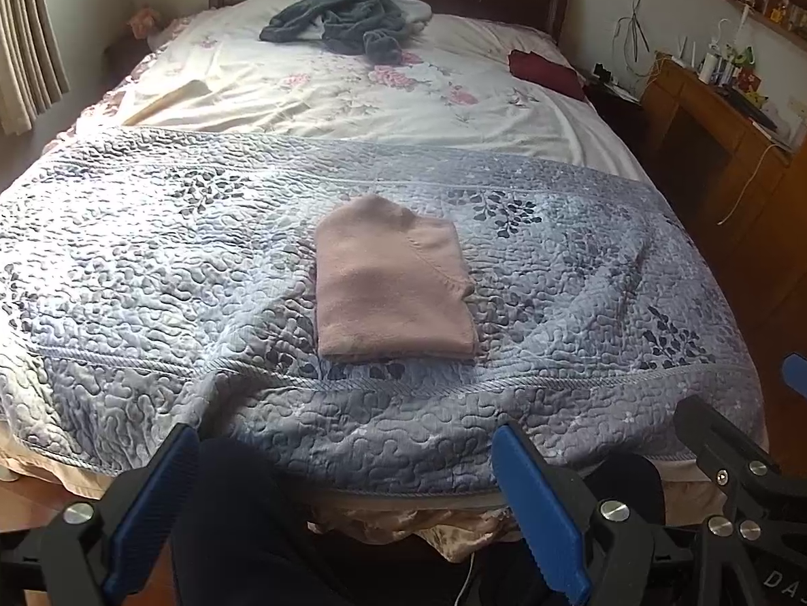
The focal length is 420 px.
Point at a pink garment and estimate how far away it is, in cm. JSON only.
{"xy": [390, 282], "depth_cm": 58.6}
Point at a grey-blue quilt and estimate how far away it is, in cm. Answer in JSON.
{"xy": [127, 284], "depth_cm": 59.5}
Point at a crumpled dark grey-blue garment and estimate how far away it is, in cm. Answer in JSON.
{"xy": [345, 18], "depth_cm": 133.8}
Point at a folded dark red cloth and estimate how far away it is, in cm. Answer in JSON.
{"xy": [546, 73], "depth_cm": 137.0}
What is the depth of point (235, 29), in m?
1.38
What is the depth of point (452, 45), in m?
1.46
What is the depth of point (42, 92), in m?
1.10
